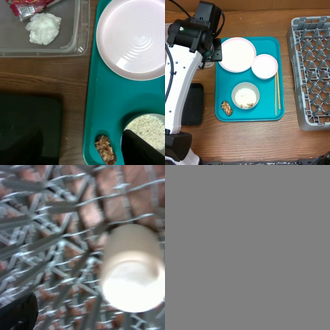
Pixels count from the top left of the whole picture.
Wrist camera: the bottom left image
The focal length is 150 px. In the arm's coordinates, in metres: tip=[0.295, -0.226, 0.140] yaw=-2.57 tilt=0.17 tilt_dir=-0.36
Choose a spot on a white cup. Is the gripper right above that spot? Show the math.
White cup: pixel (134, 268)
Spot straight below the gripper: (110, 268)
Error right in the image ≈ 0.021 m
Error up in the image ≈ 0.002 m
Image right, in the arm's axes = (cos(yaw), sin(yaw)) = (cos(-2.57), sin(-2.57)) = (-0.841, -0.541)
Image up, in the arm's axes = (-sin(yaw), cos(yaw)) = (0.541, -0.841)
Move = error right * image right + error up * image up = 0.021 * (-0.841, -0.541) + 0.002 * (0.541, -0.841) = (-0.017, -0.013) m
Target = tip + move = (0.295, -0.226) + (-0.017, -0.013) = (0.278, -0.239) m
Length of the move = sqrt((-0.017)^2 + (-0.013)^2) = 0.021 m
Lined up (within 0.02 m)? 0.021 >= 0.02, so no
